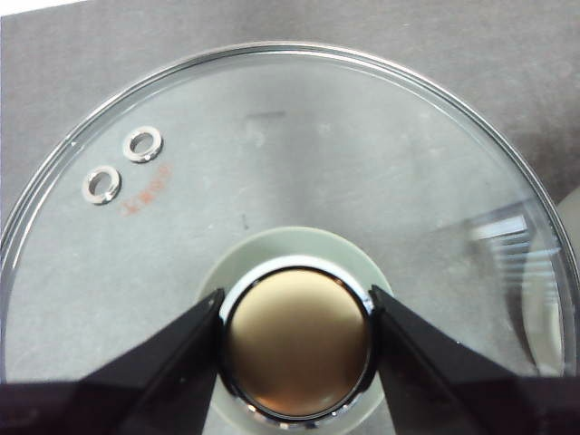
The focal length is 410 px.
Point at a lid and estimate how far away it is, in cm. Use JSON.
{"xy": [245, 140], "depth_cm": 38.1}
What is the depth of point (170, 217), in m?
0.385
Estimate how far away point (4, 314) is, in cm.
15.7
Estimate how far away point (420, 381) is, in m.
0.089
